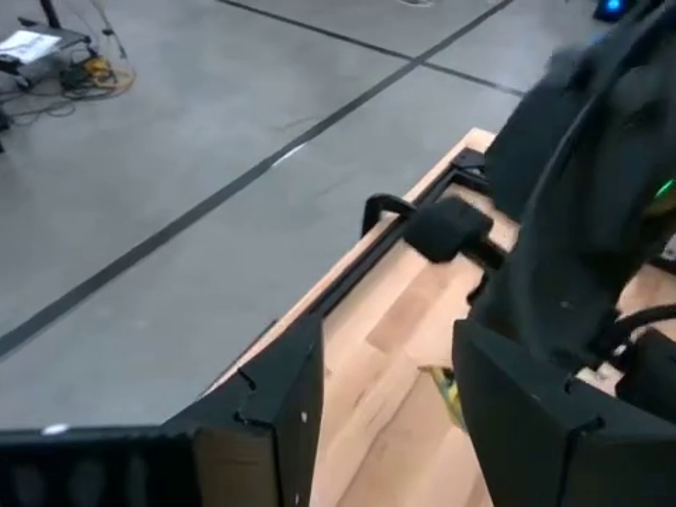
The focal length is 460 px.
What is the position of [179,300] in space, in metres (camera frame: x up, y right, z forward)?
(-0.172, -0.577, 1.679)

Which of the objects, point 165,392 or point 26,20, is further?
point 26,20

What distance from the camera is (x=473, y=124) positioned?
8.393 ft

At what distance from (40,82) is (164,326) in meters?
2.190

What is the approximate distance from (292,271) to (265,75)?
67.55 inches

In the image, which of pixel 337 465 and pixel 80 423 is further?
pixel 80 423

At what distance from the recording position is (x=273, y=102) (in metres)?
2.723

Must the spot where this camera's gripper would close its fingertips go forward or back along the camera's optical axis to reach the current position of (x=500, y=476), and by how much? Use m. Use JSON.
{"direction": "back", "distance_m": 0.029}

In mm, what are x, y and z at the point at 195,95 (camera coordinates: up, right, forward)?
(953, -858, 2772)

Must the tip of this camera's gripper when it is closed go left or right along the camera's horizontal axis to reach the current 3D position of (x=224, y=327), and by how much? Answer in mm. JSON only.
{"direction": "left", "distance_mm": 407}

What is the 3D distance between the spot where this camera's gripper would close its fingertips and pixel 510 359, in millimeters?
33

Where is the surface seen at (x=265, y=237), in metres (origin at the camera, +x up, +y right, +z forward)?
(0.067, -0.301, 1.916)

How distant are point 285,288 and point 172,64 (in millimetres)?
2140

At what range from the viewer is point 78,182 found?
217.7 cm

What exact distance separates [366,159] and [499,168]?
7.132ft

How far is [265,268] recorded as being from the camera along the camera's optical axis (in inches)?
70.58

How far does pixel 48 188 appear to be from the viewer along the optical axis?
84.30 inches

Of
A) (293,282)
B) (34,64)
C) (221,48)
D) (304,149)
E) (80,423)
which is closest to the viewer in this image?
(80,423)

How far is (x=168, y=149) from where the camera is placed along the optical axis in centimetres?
237.5

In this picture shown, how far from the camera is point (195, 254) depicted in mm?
1849

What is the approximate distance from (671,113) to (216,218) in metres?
1.953

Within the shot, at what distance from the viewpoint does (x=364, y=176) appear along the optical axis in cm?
221.1

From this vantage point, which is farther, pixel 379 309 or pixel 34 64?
pixel 34 64

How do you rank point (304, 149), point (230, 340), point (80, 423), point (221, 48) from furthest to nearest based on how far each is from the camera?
point (221, 48), point (304, 149), point (230, 340), point (80, 423)

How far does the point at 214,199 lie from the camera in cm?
208.8

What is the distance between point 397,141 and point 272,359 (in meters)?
2.446

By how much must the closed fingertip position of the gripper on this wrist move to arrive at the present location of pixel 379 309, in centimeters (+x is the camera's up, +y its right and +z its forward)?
(-4.9, 3.8, 45.3)
